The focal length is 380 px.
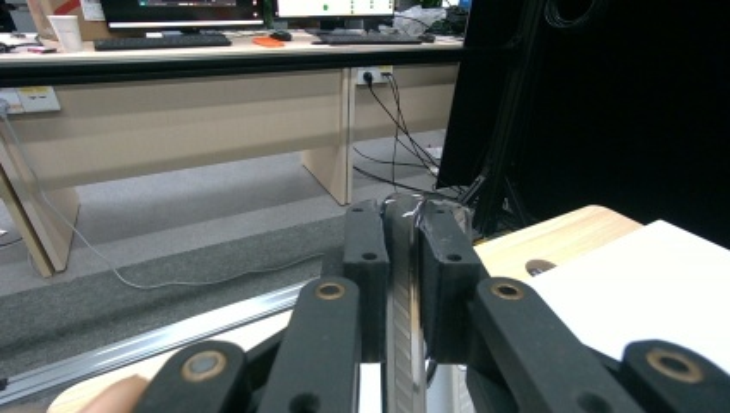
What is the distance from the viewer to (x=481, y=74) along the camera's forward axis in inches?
53.98

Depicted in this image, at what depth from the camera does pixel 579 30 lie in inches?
44.34

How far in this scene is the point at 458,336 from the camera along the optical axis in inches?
3.18

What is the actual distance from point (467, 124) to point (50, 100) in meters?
1.42

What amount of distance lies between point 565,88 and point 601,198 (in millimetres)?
379

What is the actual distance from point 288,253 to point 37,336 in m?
0.84

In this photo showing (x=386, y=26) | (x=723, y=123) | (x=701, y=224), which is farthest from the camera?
(x=386, y=26)

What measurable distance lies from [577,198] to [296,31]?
1.37 metres

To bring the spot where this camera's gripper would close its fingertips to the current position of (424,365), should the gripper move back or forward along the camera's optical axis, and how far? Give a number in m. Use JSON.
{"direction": "back", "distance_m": 0.028}

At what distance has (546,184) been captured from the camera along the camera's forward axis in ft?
4.53

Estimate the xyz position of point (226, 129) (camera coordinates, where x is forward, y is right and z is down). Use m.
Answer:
(1.459, -0.540, -0.302)

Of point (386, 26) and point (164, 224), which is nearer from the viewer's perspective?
point (164, 224)

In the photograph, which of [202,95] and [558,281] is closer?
[558,281]

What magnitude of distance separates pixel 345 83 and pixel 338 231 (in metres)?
0.65

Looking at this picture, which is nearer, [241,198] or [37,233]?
[37,233]

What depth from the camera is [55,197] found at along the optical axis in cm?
152.3

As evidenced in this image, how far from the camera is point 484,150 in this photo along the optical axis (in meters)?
1.54

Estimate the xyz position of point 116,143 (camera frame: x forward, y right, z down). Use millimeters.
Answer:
(1303, -873, -223)

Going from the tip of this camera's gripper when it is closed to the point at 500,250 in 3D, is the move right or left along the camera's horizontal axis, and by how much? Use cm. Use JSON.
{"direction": "right", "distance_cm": 18.5}

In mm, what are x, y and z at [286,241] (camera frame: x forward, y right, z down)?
(1624, -338, 151)

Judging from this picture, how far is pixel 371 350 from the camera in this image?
0.270ft

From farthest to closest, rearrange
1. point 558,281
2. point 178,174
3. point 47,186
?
point 178,174 → point 47,186 → point 558,281

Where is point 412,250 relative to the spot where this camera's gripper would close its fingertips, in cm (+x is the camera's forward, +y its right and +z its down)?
(-1.5, 0.3, 0.4)

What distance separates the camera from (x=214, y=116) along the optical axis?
1.41 m

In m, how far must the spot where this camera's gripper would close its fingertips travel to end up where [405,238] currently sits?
0.01

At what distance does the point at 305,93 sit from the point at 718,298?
1.40 metres

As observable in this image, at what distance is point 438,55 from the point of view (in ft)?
4.00
